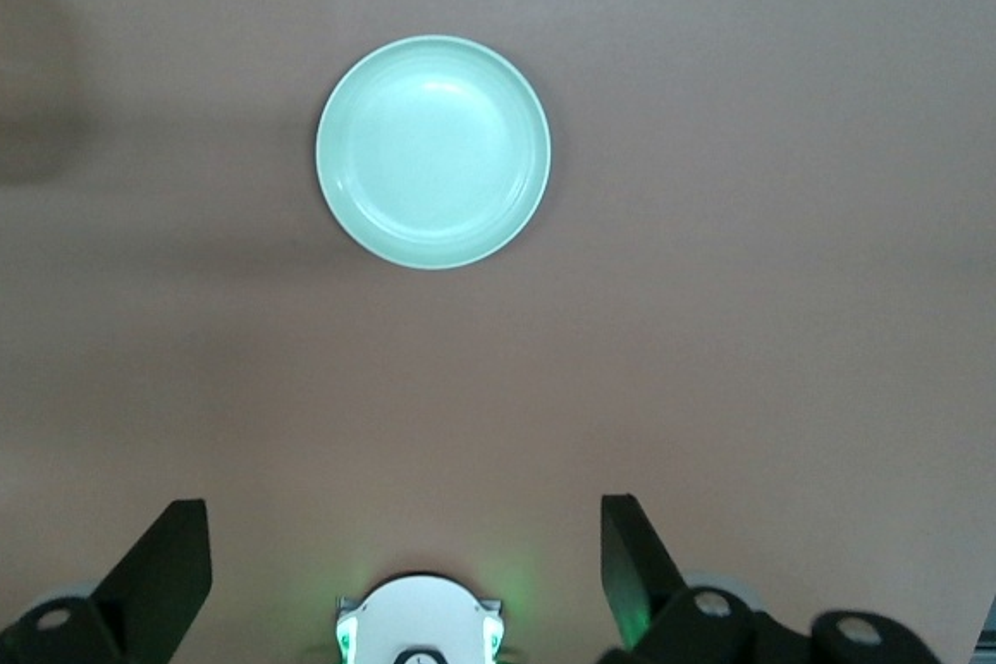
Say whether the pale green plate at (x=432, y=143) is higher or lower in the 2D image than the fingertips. In the 2D image, the pale green plate at (x=432, y=143) appears higher than the fingertips.
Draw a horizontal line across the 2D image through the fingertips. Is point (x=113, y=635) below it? Yes.
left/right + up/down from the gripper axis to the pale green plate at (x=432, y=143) Left 1 centimetre / up 10 centimetres.
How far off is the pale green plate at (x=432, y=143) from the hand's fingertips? Around 44 centimetres.
